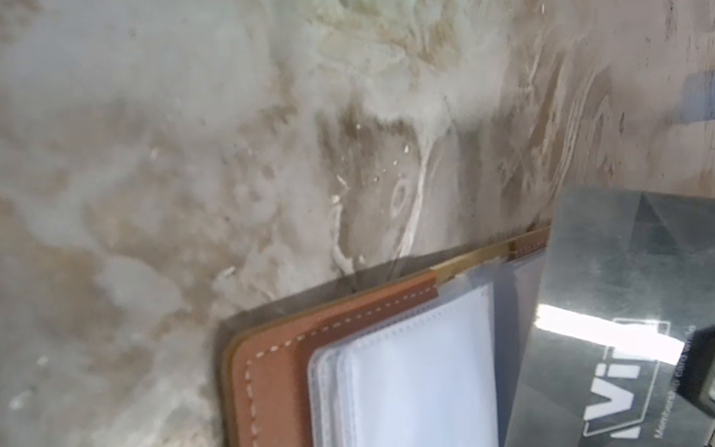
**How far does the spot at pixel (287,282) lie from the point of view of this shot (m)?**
Approximately 0.094 m

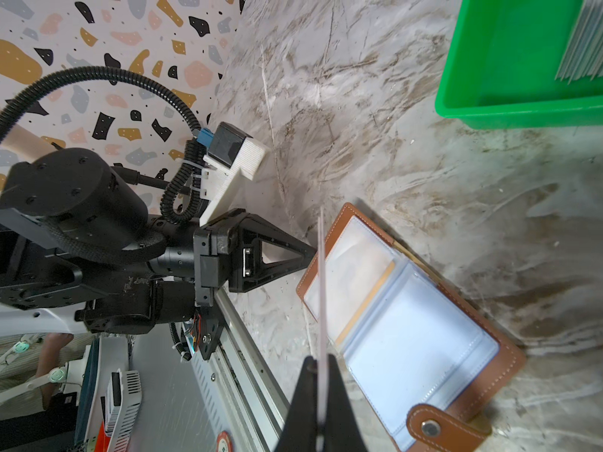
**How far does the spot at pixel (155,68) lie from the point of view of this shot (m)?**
Approximately 0.567 m

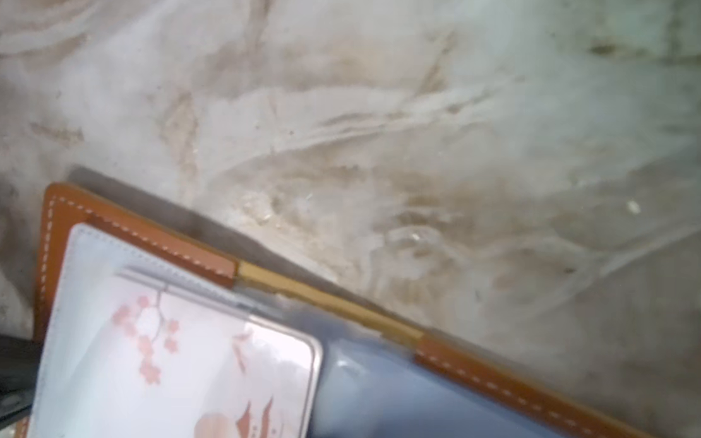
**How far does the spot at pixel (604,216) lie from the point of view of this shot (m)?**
Approximately 0.085 m

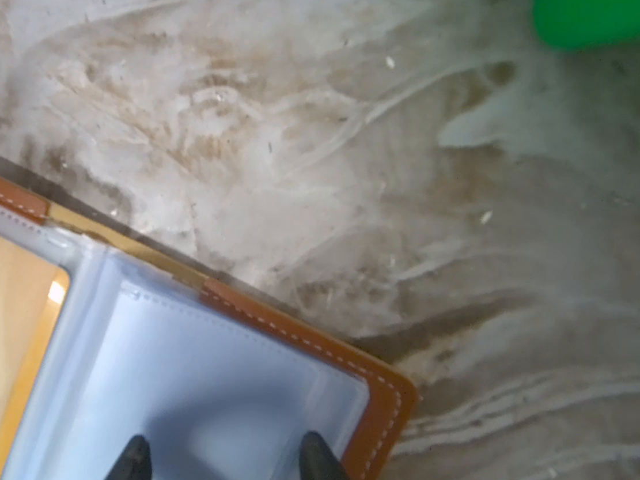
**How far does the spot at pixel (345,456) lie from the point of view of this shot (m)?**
Approximately 0.100 m

